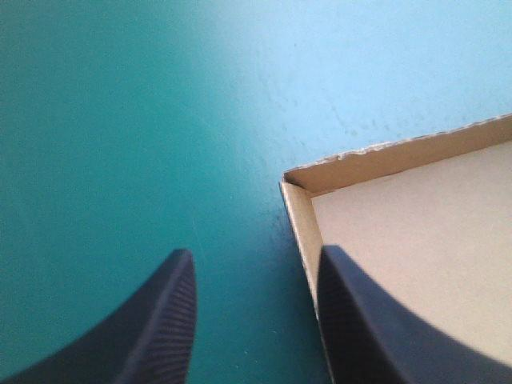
Query: Please say whether the box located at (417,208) lies to the right of the robot's hand. Yes or no?
Result: yes
Query: Report the distance the box lies ahead of the fingertips along the gripper's heading. Give it in millimeters. Roughly is fine. Don't use digits.
Result: one hundred eighty-five millimetres
